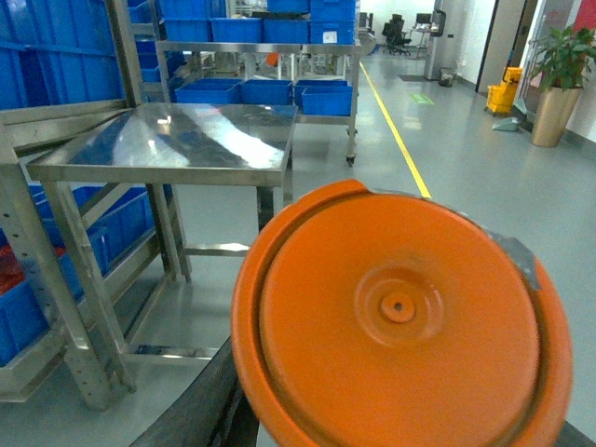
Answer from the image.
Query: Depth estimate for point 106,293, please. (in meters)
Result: I'd say 1.001 m.
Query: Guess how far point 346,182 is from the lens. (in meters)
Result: Its depth is about 0.069 m.
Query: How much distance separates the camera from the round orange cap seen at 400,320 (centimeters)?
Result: Somewhere near 7.0 cm.
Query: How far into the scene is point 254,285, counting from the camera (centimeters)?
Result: Around 6.8 cm.
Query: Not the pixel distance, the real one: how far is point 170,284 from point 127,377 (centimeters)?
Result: Approximately 55.5 cm.
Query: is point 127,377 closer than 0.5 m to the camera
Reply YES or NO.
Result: NO.
